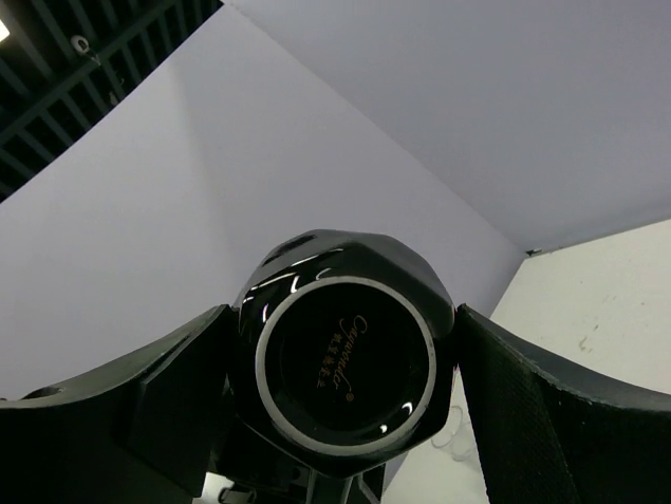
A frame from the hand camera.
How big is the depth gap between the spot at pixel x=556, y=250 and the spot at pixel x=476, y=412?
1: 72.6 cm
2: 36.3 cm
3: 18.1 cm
1
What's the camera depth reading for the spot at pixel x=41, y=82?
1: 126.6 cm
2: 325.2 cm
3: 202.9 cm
3
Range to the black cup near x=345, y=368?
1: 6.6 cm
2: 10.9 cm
2
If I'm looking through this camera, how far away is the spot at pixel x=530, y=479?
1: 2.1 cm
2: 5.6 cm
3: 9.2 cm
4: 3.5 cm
3
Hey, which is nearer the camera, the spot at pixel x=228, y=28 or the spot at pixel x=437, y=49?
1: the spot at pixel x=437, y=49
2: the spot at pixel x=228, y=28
1
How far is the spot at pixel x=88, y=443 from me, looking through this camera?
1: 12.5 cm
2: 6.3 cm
2
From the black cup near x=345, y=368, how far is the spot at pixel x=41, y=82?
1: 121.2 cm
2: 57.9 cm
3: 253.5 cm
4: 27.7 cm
3
